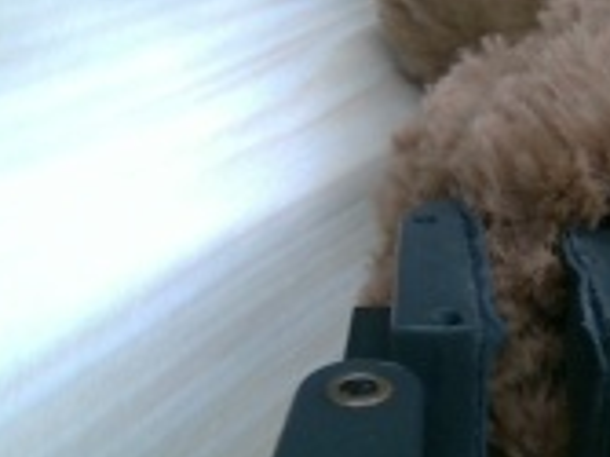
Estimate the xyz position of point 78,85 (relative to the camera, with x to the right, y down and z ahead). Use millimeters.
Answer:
(-53, -35, 204)

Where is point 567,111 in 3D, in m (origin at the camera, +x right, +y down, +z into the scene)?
(0.036, -0.016, 0.104)

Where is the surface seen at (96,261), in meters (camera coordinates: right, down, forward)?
(-0.043, 0.007, 0.180)

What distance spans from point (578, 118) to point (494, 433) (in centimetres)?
4.3

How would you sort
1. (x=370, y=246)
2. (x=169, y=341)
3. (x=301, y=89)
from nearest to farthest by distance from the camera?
(x=169, y=341)
(x=370, y=246)
(x=301, y=89)

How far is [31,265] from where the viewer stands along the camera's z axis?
0.176 m

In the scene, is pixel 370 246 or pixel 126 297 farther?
pixel 370 246

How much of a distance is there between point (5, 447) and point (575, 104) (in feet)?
0.388

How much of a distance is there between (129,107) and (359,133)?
0.060 m

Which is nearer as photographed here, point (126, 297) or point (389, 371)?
point (389, 371)

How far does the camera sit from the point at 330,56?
0.234 meters

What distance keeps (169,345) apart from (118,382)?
0.013 meters

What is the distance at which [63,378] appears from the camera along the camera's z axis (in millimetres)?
165

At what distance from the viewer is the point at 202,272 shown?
0.185m

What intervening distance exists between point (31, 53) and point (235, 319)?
0.085m

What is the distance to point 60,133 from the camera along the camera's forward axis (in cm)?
19.6

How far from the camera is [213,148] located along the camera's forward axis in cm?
20.4

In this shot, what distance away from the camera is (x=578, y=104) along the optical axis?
0.105 metres

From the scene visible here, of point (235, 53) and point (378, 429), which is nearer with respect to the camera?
point (378, 429)

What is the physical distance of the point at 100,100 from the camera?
20.4 cm

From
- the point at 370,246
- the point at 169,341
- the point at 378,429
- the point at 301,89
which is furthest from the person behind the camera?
the point at 301,89

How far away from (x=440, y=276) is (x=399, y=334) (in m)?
0.011

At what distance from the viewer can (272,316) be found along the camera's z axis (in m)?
0.183
